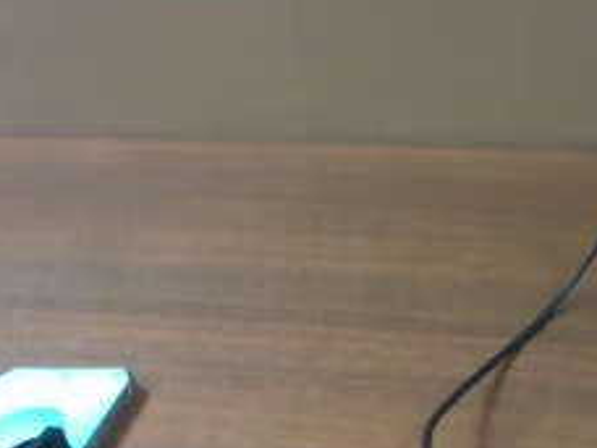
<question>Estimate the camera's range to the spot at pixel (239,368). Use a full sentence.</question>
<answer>Measured from the camera, the spot at pixel (239,368) is 43.6 cm away.</answer>
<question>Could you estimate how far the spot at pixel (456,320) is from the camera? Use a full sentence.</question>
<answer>Looking through the camera, the spot at pixel (456,320) is about 44.3 cm away.</answer>
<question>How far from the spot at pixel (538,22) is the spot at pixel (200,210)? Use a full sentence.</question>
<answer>The spot at pixel (200,210) and the spot at pixel (538,22) sit about 26.8 cm from each other.</answer>
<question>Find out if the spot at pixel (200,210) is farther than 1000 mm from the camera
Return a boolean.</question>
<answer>false</answer>
